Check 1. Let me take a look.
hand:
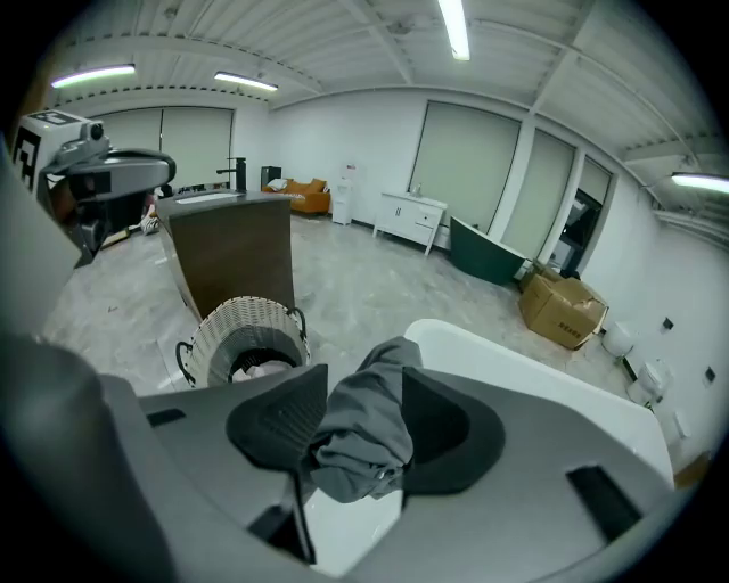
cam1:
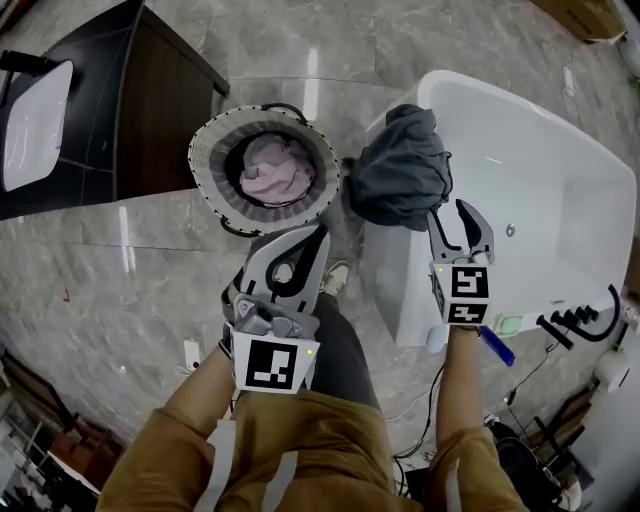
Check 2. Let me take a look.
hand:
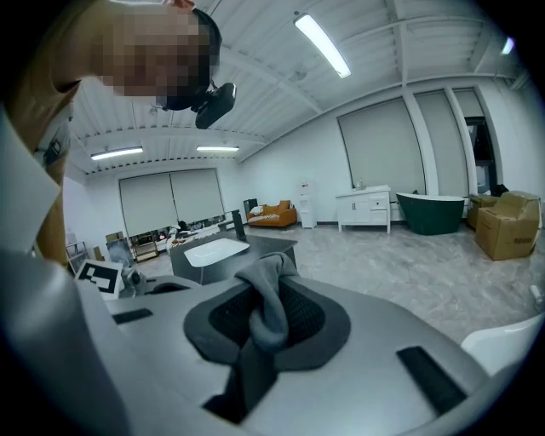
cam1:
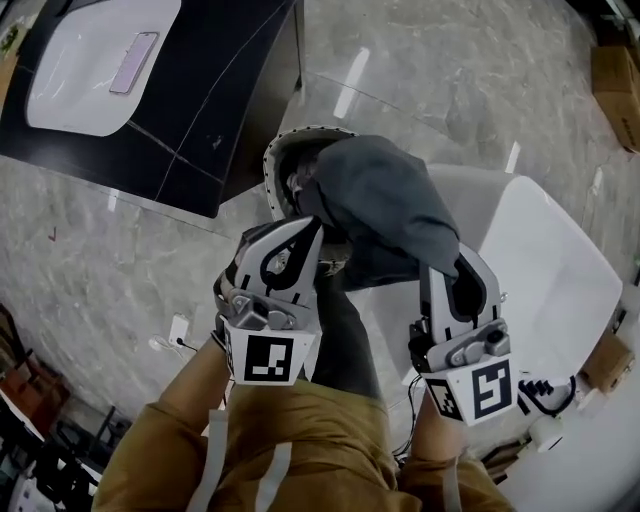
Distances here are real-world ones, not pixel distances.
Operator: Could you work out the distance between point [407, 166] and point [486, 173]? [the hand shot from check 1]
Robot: 4.3 ft
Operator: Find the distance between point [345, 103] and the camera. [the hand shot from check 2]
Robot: 6.4 ft
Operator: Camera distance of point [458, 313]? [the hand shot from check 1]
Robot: 4.6 ft
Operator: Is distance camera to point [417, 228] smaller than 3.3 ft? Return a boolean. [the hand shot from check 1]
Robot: False
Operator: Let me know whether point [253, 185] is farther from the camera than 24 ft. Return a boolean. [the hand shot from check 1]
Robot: False
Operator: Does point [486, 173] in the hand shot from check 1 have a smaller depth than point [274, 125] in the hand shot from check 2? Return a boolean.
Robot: True
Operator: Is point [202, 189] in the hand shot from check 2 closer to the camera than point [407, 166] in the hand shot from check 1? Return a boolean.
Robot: False
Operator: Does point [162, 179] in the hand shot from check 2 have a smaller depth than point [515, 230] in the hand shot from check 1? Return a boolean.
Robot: False
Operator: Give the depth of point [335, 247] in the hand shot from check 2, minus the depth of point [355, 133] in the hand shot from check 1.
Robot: -2.4 ft
